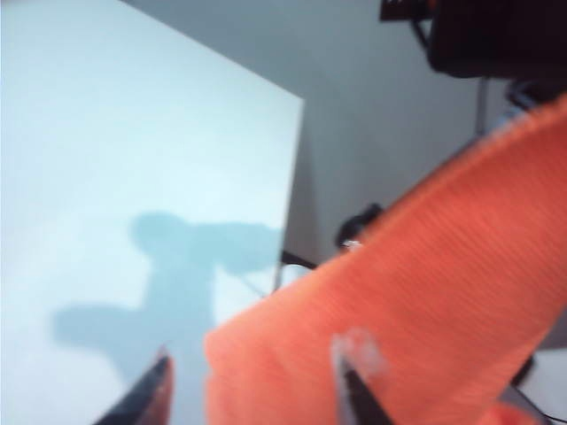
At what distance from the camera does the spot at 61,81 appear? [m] Approx. 0.595 meters
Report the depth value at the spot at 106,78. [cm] Approx. 66.3 centimeters
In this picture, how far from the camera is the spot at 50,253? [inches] Approx. 15.0 inches
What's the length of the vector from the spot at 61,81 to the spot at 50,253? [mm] Approx. 334 millimeters
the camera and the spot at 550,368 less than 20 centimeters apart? No
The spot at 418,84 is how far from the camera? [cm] Approx. 109.3 centimeters
